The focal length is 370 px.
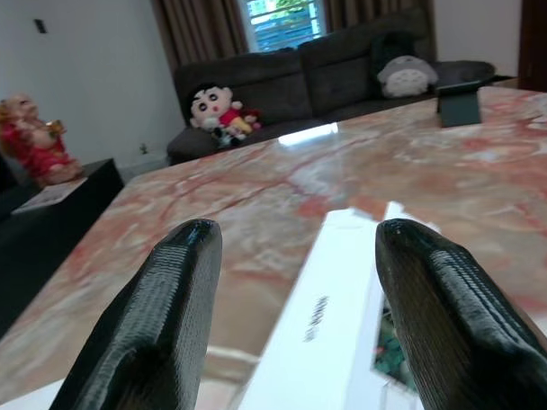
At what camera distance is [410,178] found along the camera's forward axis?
48.8cm

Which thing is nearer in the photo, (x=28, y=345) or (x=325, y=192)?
(x=28, y=345)

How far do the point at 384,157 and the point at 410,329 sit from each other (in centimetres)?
52.8

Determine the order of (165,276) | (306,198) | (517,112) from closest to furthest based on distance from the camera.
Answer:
(165,276) → (306,198) → (517,112)

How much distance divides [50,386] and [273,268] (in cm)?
21.3

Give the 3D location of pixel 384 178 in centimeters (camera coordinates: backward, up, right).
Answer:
(-50.8, 3.7, 15.4)

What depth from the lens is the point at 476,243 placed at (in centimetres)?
33.4

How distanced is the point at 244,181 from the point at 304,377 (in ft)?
1.500

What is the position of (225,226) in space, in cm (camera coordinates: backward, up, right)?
(-49.0, -2.8, -6.4)

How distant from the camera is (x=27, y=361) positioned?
1.101ft

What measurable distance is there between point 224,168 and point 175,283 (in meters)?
0.680

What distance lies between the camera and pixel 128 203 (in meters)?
0.685

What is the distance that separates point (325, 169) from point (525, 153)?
0.273m

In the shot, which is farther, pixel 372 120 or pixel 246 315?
pixel 372 120

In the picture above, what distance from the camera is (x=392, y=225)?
3.72 inches

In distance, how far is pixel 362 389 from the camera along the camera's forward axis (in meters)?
0.196

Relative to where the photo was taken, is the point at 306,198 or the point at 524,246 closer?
the point at 524,246

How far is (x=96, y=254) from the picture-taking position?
514mm

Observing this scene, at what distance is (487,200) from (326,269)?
0.223 metres

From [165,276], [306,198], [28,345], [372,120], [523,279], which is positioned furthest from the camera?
[372,120]

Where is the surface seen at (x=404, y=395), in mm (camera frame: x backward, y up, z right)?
(-201, -105, 72)

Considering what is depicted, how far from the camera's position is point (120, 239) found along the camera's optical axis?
0.538 m

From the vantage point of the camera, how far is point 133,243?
1.694 ft
